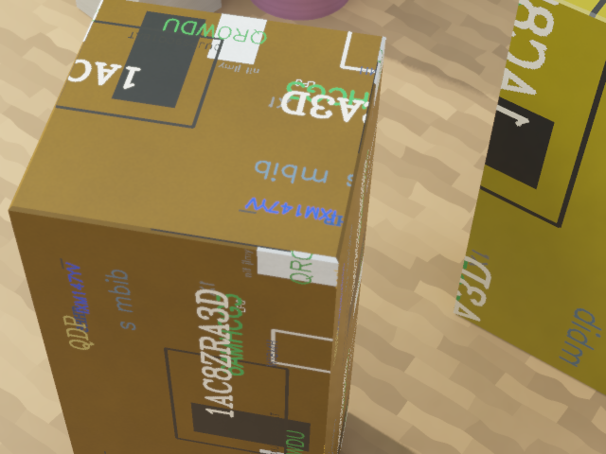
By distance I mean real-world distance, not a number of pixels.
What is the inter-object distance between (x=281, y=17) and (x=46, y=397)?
0.23m

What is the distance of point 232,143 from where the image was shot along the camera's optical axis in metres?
0.28

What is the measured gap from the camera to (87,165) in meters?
0.27

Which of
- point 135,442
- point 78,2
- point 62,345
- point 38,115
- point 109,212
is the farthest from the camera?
point 78,2

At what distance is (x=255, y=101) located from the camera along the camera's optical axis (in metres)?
0.28

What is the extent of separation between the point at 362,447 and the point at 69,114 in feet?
0.68

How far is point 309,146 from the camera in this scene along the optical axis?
276mm

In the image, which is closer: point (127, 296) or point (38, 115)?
point (127, 296)

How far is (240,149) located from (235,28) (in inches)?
1.63

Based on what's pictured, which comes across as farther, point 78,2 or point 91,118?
point 78,2

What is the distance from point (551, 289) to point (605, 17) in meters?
0.12

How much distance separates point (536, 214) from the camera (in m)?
0.41

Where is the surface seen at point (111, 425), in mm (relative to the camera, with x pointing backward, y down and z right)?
(-333, 56, -54)

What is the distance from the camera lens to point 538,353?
461 millimetres

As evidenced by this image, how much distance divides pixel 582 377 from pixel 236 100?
22.8 cm

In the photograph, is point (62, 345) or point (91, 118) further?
point (62, 345)

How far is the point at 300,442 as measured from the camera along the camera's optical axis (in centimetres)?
32.0

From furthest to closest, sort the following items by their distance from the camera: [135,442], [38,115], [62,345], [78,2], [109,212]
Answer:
[78,2], [38,115], [135,442], [62,345], [109,212]

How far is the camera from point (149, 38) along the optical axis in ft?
0.98

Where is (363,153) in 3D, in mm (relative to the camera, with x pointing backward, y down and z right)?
(-282, -17, 14)

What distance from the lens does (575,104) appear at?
364 millimetres

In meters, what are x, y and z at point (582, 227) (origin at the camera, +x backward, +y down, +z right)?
(-0.399, 0.000, 0.094)

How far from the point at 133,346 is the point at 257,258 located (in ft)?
0.18
